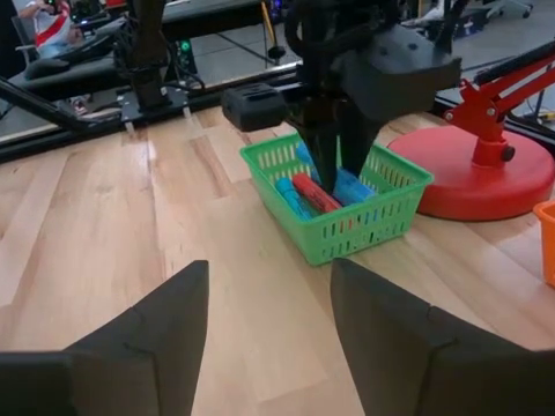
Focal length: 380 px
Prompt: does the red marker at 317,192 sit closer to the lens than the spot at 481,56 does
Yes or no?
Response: Yes.

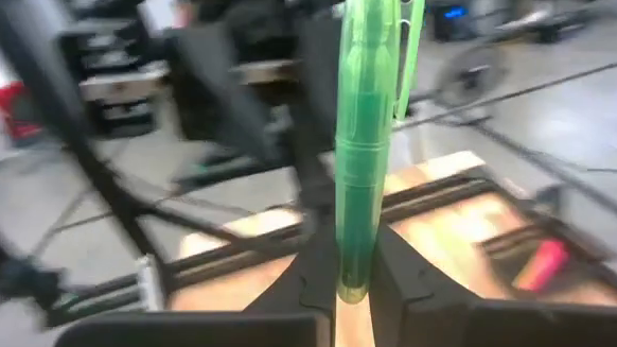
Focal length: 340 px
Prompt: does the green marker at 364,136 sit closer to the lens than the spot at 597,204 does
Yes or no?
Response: Yes.

